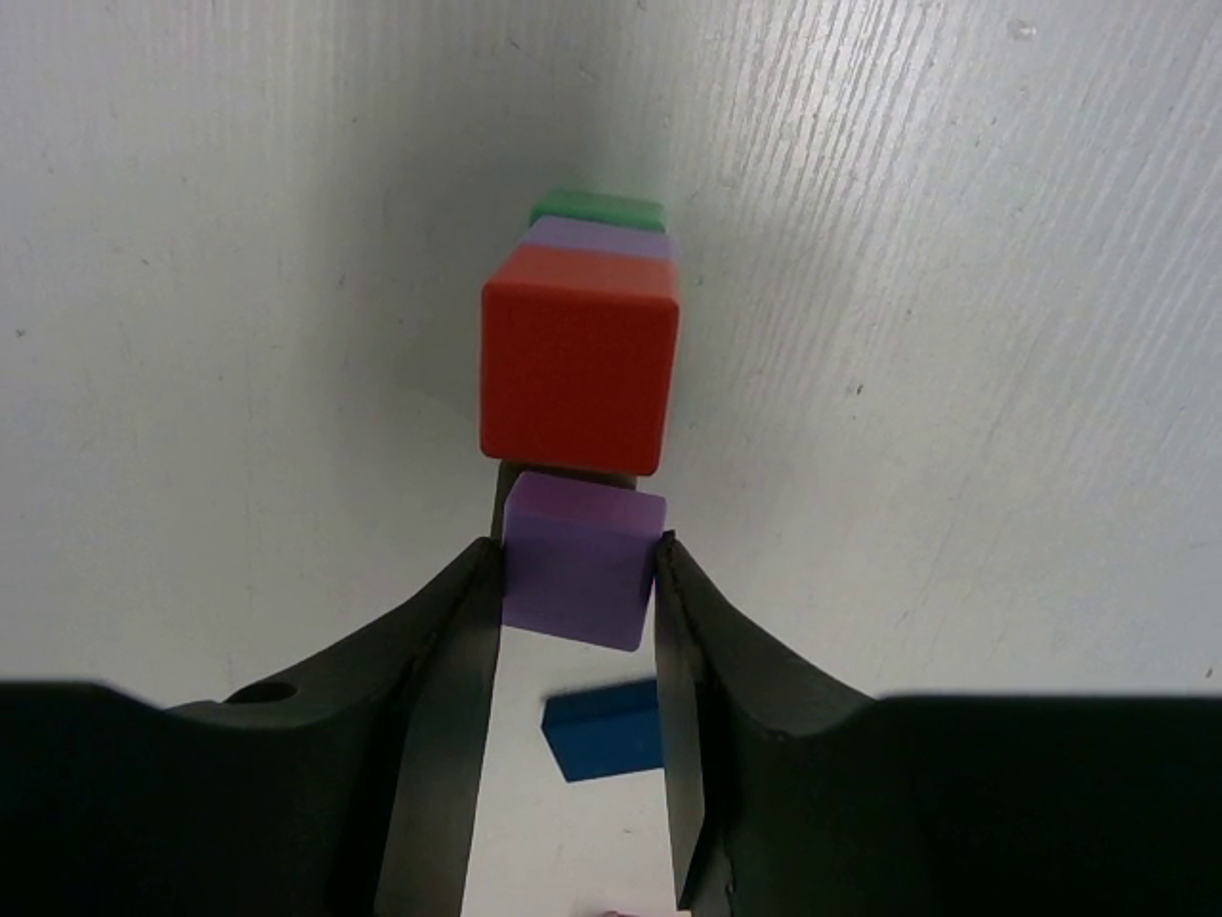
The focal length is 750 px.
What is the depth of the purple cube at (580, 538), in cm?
15.6
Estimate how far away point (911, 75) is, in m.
0.17
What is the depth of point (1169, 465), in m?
0.21
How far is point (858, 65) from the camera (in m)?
0.17
